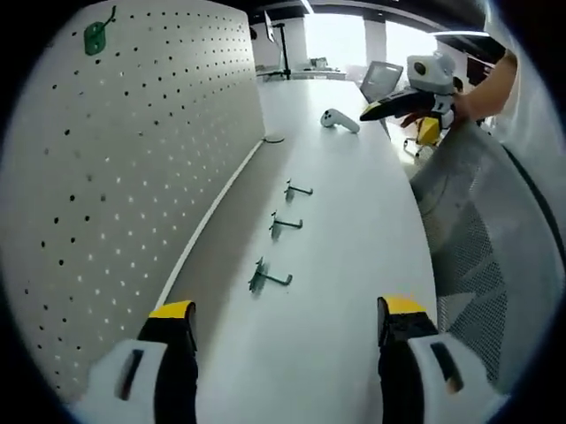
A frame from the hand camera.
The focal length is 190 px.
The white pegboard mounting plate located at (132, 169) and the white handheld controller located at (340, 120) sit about 517 mm from each other.
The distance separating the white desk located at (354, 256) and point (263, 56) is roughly 5294 mm.
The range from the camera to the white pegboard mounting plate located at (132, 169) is 143 mm.
